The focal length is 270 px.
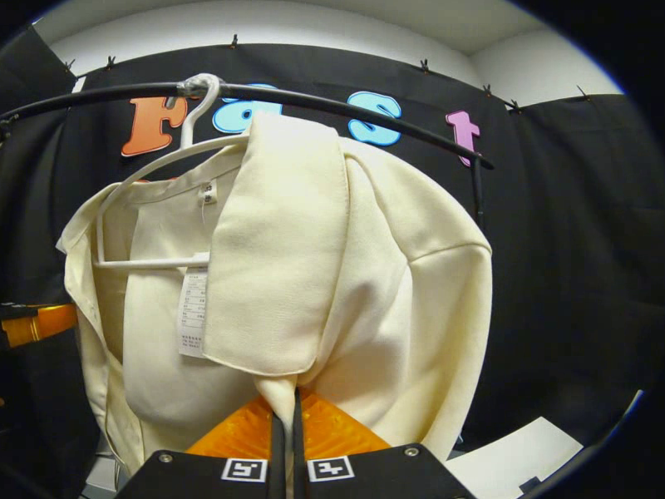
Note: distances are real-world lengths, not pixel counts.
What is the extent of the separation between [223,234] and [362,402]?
136mm

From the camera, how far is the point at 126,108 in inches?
23.65

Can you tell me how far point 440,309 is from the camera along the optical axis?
0.160 m

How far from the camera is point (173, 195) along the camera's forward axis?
0.653ft

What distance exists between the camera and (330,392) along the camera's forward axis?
13.7 cm

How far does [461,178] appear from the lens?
941 millimetres

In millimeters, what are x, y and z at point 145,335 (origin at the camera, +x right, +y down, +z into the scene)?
(-151, 80, 167)

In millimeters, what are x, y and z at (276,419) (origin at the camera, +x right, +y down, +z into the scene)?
(-21, 85, 93)

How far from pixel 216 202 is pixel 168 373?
15.8 cm

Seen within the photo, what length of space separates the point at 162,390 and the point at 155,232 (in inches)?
6.17

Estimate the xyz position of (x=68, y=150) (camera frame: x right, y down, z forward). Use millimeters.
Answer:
(-897, -438, 518)

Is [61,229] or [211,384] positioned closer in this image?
[211,384]

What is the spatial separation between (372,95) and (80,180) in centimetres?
109.8

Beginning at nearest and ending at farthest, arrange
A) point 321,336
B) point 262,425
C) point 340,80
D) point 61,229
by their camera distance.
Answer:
point 262,425 → point 321,336 → point 61,229 → point 340,80

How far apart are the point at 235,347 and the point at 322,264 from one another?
59 millimetres

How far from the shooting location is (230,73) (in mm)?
715

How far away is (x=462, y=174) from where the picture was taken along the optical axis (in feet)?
3.090

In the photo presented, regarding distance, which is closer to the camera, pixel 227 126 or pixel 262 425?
pixel 262 425

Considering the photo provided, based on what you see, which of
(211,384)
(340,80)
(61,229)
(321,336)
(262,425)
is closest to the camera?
(262,425)

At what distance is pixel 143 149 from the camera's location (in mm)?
643

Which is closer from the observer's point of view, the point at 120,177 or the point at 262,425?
the point at 262,425

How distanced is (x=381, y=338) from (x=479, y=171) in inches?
15.91

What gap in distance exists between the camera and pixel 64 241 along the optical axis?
0.525 feet
